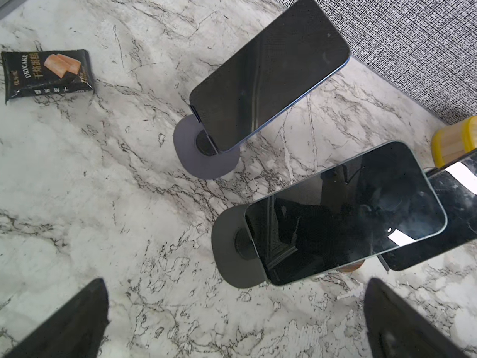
- Picture-wise, does getting the dark grey stand at (235,255) to the black snack packet at (39,73) require moving it down or up?
- up
- Quick check: is the end effector to the left of the black snack packet at (39,73)? Reply YES or NO.
- NO
- After a forward step of 9.1 centimeters, would the gripper's fingertips sit short of the dark grey stand at (235,255)? Reply YES or NO.
- YES
- Would a person carrying the black snack packet at (39,73) over to the dark grey stand at (235,255) have to move it toward the right or the left side of the photo?
- right
- do the fingertips overshoot the black snack packet at (39,73) when the gripper goes 40 centimeters forward? Reply YES or NO.
- YES
